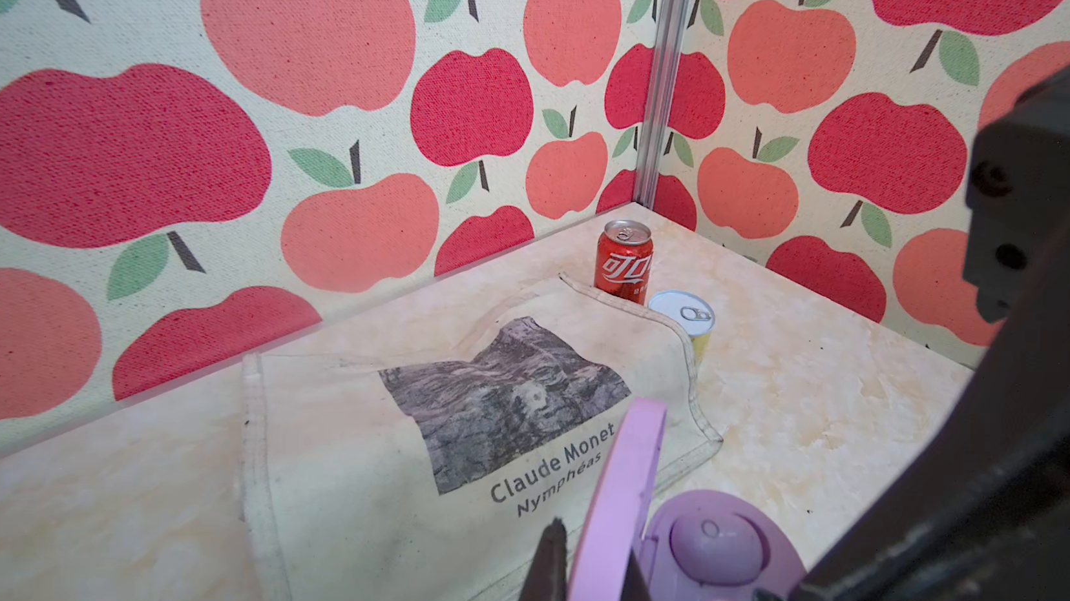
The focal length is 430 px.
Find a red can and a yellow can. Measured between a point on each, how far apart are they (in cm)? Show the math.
Red can: pixel (624, 261), depth ≈ 48.4 cm
Yellow can: pixel (683, 320), depth ≈ 46.7 cm
Offset in the image plane ≈ 8.7 cm
Depth offset = 48.4 - 46.7 = 1.7 cm
Total distance = √(offset in the image plane² + depth offset²) = √(8.7² + 1.7²) = 8.9 cm
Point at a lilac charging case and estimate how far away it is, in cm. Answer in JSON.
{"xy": [776, 545], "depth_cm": 10.4}
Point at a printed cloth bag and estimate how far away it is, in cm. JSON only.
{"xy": [375, 455], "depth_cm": 27.3}
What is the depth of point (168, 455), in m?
0.364
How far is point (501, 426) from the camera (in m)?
0.323
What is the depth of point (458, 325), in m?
0.525
